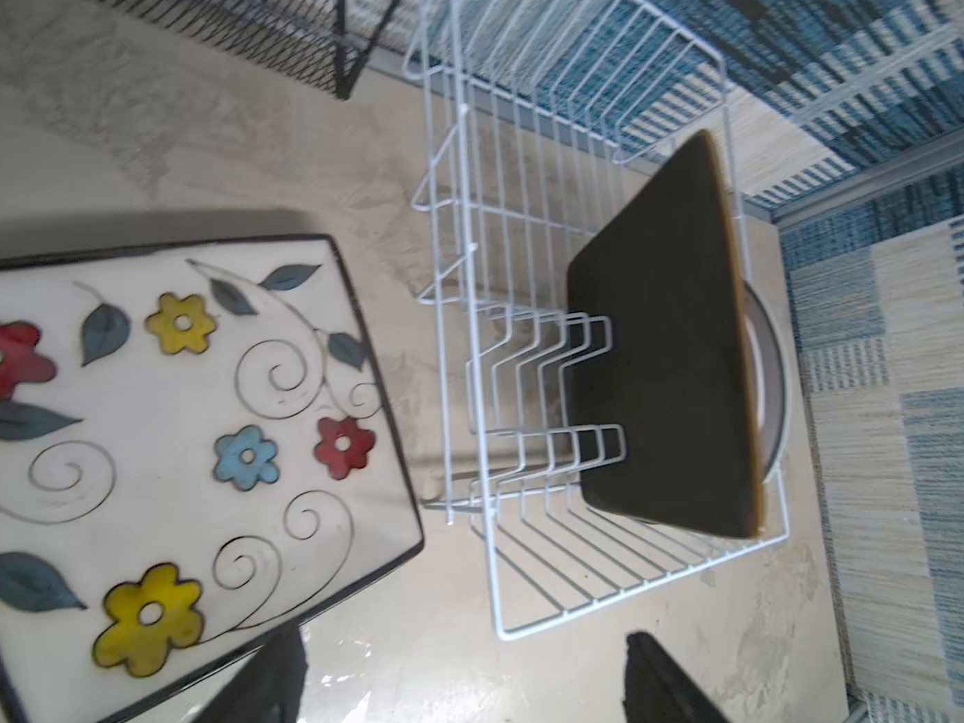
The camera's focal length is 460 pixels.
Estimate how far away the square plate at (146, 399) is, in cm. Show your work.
Actual size: about 21.8 cm
Edges: (100, 252), (222, 666)
Size in pixels = sqrt((222 - 100)^2 + (666 - 252)^2) = 432 px
Depth = focal length * actual size / size in pixels = 460 * 21.8 / 432 = 23.2 cm
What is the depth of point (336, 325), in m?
0.312
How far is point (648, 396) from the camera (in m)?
0.310
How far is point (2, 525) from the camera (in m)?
0.214
